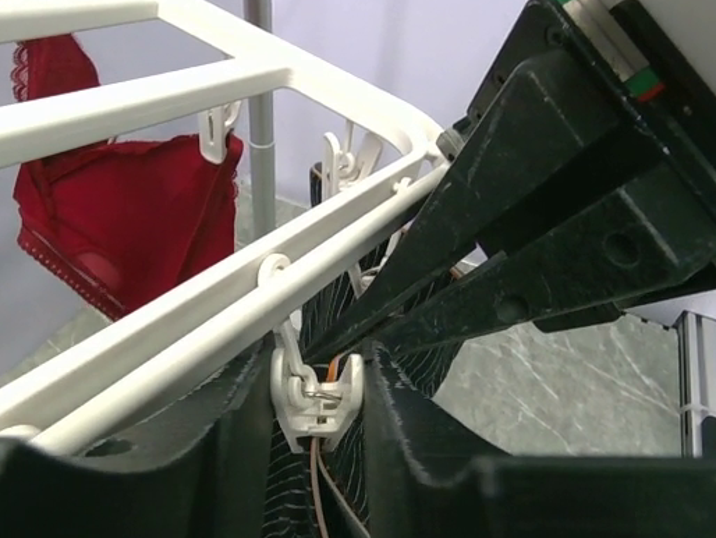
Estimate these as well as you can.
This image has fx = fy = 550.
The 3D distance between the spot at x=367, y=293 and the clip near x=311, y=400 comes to 0.03m.
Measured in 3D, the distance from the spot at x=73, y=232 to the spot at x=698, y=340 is 0.76m.
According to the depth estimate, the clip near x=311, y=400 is 0.15m from the camera.
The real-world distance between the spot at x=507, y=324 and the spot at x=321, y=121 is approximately 0.75m.
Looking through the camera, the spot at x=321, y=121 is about 0.84m away.
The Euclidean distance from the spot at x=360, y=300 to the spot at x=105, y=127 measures 0.10m.
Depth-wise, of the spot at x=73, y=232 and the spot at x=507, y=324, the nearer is the spot at x=507, y=324.
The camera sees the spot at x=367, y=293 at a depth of 0.16m.
